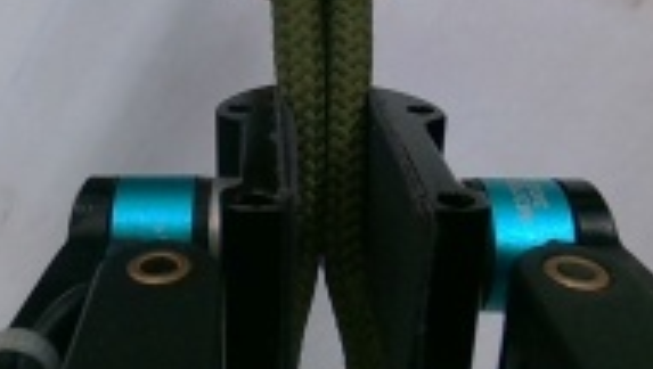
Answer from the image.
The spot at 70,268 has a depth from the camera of 7.3 centimeters.
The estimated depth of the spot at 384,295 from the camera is 8.5 centimeters.
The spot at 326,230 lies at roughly 9.2 centimeters from the camera.
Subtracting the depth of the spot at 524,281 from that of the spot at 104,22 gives 14.2 centimeters.
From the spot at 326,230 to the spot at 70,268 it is 3.2 centimeters.
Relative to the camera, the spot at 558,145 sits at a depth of 20.8 centimeters.
